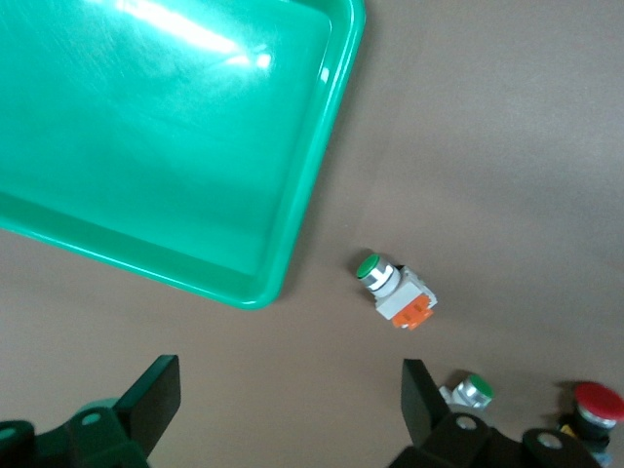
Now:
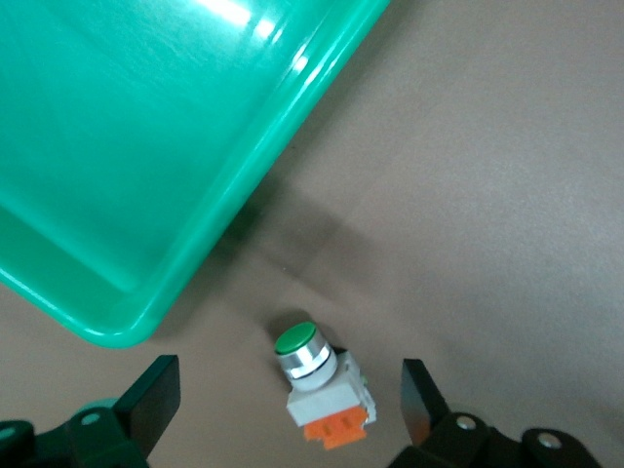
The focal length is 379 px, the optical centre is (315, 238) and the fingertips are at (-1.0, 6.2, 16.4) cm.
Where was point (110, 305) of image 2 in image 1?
[247, 285]
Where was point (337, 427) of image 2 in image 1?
[413, 313]
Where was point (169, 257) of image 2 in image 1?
[273, 245]
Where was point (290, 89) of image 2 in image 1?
[322, 96]
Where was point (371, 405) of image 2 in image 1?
[431, 294]
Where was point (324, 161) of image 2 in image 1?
[349, 149]
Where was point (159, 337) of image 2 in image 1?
[282, 295]
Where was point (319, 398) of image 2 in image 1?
[395, 297]
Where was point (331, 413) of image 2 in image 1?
[406, 305]
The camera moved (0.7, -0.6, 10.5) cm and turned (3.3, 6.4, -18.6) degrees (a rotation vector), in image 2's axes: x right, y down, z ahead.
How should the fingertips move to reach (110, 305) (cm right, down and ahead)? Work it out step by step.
Match in image 1: (247, 285)
Lens distortion: small
Corrected for the turn = (247, 285) rotated by (-3.3, -6.4, 18.6) degrees = (187, 277)
Parallax in x = 187 - 110 = 77 px
Pixels from centre = 187 - 315 = -128 px
Depth = (focal length * move right - pixels from centre * move ahead) / parallax = (379 * 0.7 - (-128) * 10.5) / 77 = (265.3 - (-1344)) / 77 = 1609.3 / 77 = 20.9 cm
Right of the camera = (x - centre x) * depth / focal length = (110 - 315) * 20.9 / 379 = -11.3 cm
Down from the camera = (y - centre y) * depth / focal length = (305 - 238) * 20.9 / 379 = 3.7 cm
Offset = (right, down, depth) - fingertips = (-11.3, 3.7, 20.9) - (-1.0, 6.2, 16.4) = (-10.3, -2.5, 4.5) cm
Between the fingers? no
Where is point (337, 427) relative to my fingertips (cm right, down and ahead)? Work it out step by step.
Match in image 1: (413, 313)
Lens distortion: small
Corrected for the turn = (413, 313) rotated by (-3.3, -6.4, 18.6) degrees = (339, 355)
Parallax in y = 355 - 427 = -72 px
Pixels from centre = 355 - 238 = 117 px
Depth = (focal length * move down - pixels from centre * move ahead) / parallax = (379 * (-0.6) - 117 * 10.5) / (-72) = (-227.4 - 1228.5) / (-72) = -1455.9 / (-72) = 20.2 cm
Right of the camera = (x - centre x) * depth / focal length = (337 - 315) * 20.2 / 379 = 1.2 cm
Down from the camera = (y - centre y) * depth / focal length = (427 - 238) * 20.2 / 379 = 10.1 cm
Offset = (right, down, depth) - fingertips = (1.2, 10.1, 20.2) - (-1.0, 6.2, 16.4) = (2.2, 3.9, 3.8) cm
Between the fingers? no
